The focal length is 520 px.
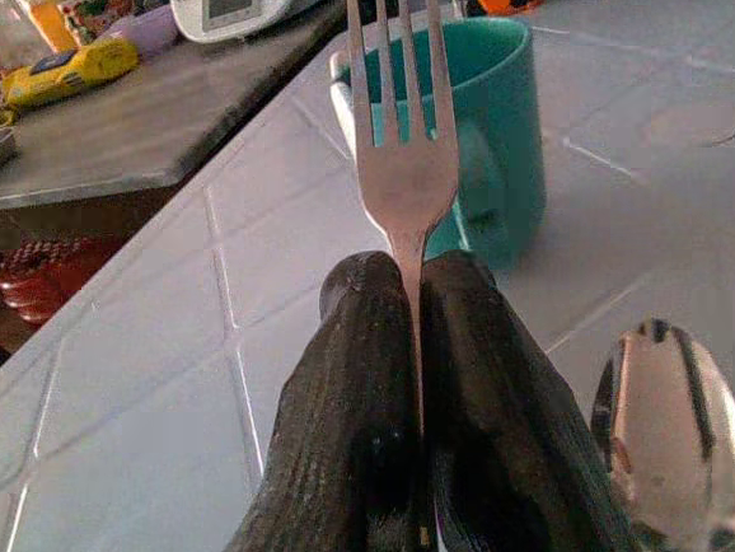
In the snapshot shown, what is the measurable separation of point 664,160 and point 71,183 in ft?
1.912

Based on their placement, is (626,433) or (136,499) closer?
(626,433)

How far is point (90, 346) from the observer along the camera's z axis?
29.7cm

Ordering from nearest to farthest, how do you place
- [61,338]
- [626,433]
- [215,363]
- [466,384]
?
[466,384] → [626,433] → [215,363] → [61,338]

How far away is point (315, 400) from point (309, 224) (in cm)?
26.8

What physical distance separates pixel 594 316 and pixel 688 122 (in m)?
0.153

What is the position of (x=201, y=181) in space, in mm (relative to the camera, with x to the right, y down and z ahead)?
(-146, -83, 452)

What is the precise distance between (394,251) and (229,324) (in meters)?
0.184

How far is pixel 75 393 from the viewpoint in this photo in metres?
0.267

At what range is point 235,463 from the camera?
197mm

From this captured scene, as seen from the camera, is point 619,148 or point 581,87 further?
point 581,87

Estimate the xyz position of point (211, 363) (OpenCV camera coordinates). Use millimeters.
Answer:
(-75, 42, 249)

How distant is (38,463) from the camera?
235mm

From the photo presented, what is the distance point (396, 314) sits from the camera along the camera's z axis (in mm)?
75

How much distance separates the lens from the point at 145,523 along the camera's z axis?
19.0cm

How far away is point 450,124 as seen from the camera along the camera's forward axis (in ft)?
0.384

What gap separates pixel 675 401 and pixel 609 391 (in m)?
0.020

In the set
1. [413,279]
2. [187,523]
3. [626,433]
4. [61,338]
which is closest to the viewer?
[413,279]

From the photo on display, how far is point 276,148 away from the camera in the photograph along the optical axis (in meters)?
0.453

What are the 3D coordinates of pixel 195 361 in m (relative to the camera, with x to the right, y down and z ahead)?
(-0.084, 0.042, 0.254)

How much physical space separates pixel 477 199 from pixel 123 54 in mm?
1069

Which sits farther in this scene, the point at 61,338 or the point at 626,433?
the point at 61,338

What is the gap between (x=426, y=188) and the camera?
11.0cm
